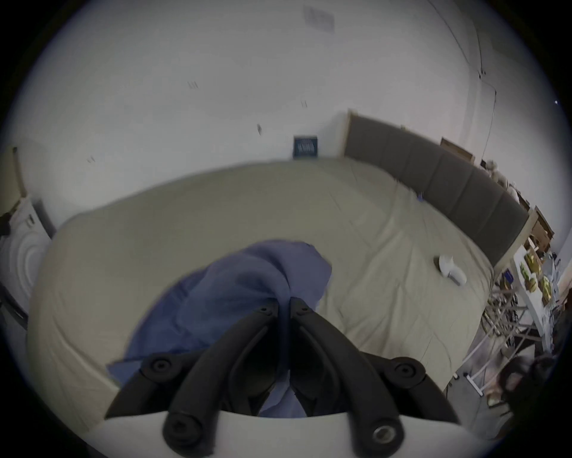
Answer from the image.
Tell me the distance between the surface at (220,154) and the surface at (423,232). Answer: The Euclidean distance from the surface at (220,154) to the surface at (423,232) measures 0.973 metres.
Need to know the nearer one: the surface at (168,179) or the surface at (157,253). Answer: Depth-wise, of the surface at (168,179) and the surface at (157,253), the nearer is the surface at (157,253).
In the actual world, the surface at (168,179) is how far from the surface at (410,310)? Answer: Measured point to point, the surface at (168,179) and the surface at (410,310) are 1.095 metres apart.
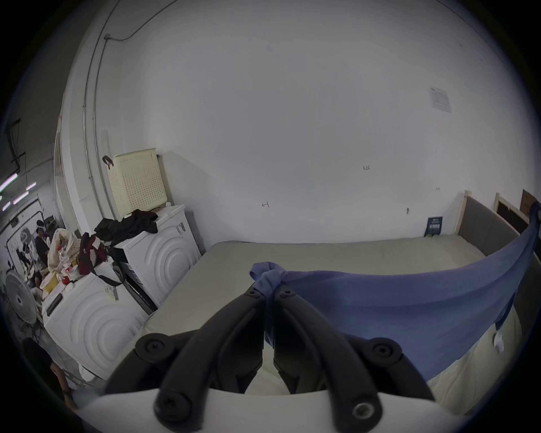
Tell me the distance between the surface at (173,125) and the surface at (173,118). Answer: The Euclidean distance from the surface at (173,125) to the surface at (173,118) measures 0.057 metres.
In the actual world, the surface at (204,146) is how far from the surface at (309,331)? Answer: Measured point to point, the surface at (204,146) and the surface at (309,331) are 1.141 metres apart.
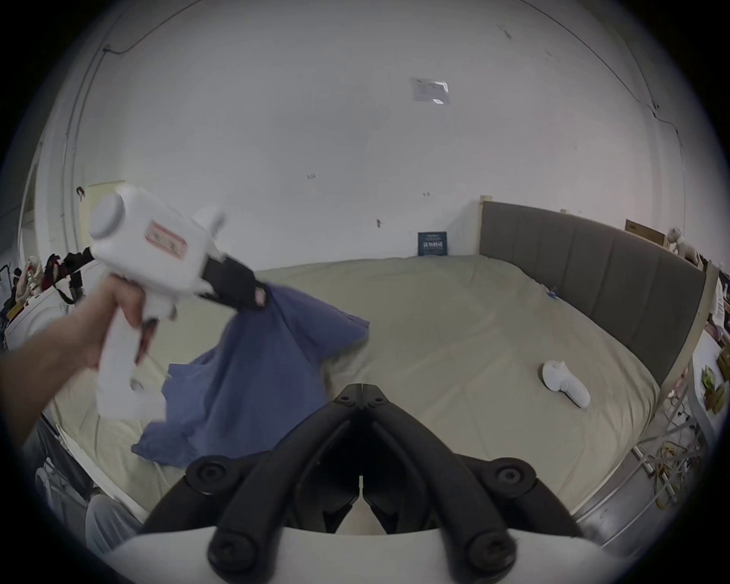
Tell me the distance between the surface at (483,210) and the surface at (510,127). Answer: The Euclidean distance from the surface at (483,210) to the surface at (510,127) measures 0.648 metres.
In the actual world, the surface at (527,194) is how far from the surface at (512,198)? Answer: Measured point to point, the surface at (527,194) and the surface at (512,198) are 0.144 metres apart.
